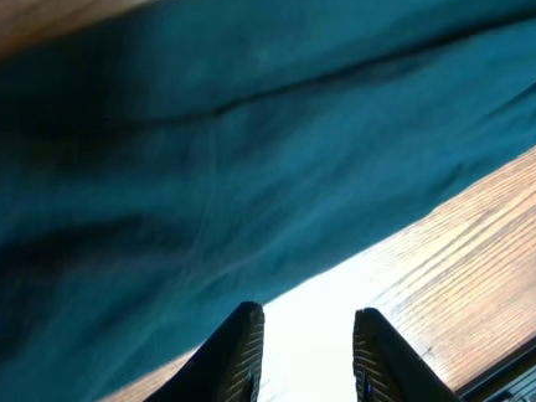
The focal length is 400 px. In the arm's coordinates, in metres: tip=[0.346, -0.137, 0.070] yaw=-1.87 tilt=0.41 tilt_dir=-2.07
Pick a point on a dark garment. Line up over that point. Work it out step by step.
Dark garment: at (163, 165)
Spot straight below the gripper: (238, 186)
Gap right in the image ≈ -0.024 m
Gap up in the image ≈ 0.014 m
Image right, in the arm's axes = (cos(yaw), sin(yaw)) = (cos(-1.87), sin(-1.87)) = (-0.295, -0.956)
Image up, in the arm's axes = (-sin(yaw), cos(yaw)) = (0.956, -0.295)
Move = gap right · image right + gap up · image up = -0.024 · (-0.295, -0.956) + 0.014 · (0.956, -0.295) = (0.020, 0.019) m
Target = tip + move = (0.346, -0.137) + (0.020, 0.019) = (0.366, -0.118) m
Length of the move = √(0.020² + 0.019²) = 0.028 m
Lined up before the move (within 0.02 m)? 0.028 ≥ 0.02, so no
